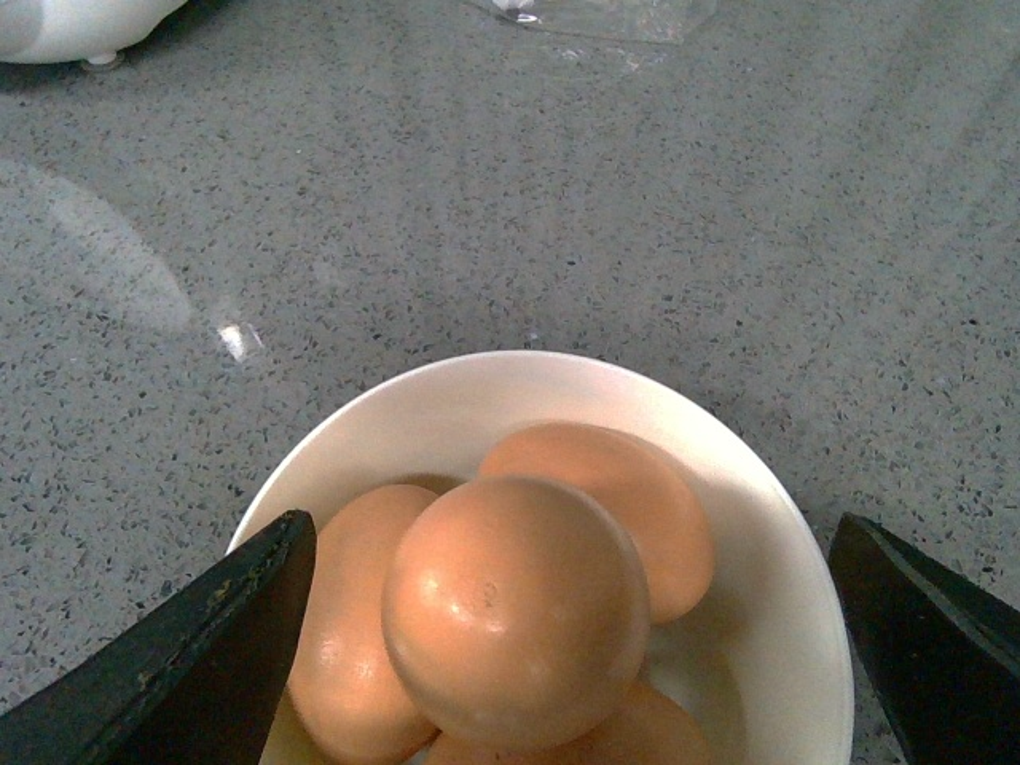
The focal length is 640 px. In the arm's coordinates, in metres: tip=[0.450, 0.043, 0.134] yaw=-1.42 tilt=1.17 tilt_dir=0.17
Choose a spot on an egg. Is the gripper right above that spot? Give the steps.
Egg: pixel (515, 598)
Where the gripper would land: (560, 532)
Gap right in the picture ≈ -0.006 m
Gap up in the picture ≈ -0.014 m
Picture right, in the arm's axes = (cos(yaw), sin(yaw)) = (cos(-1.42), sin(-1.42)) = (0.150, -0.989)
Picture up, in the arm's axes = (-sin(yaw), cos(yaw)) = (0.989, 0.150)
Move = gap right * picture right + gap up * picture up = -0.006 * (0.150, -0.989) + (-0.014) * (0.989, 0.150) = (-0.015, 0.004) m
Target = tip + move = (0.450, 0.043) + (-0.015, 0.004) = (0.435, 0.047) m
Distance to move = sqrt((-0.015)^2 + 0.004^2) = 0.016 m
Lined up (within 0.02 m)? 0.016 < 0.02, so yes
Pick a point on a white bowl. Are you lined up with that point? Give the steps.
White bowl: pixel (434, 421)
Where the gripper would land: (560, 532)
Gap right in the picture ≈ -0.027 m
Gap up in the picture ≈ 0.038 m
Picture right, in the arm's axes = (cos(yaw), sin(yaw)) = (cos(-1.42), sin(-1.42)) = (0.150, -0.989)
Picture up, in the arm's axes = (-sin(yaw), cos(yaw)) = (0.989, 0.150)
Move = gap right * picture right + gap up * picture up = -0.027 * (0.150, -0.989) + 0.038 * (0.989, 0.150) = (0.034, 0.032) m
Target = tip + move = (0.450, 0.043) + (0.034, 0.032) = (0.484, 0.075) m
Distance to move = sqrt(0.034^2 + 0.032^2) = 0.047 m
Lined up (within 0.02 m)? 0.047 >= 0.02, so no
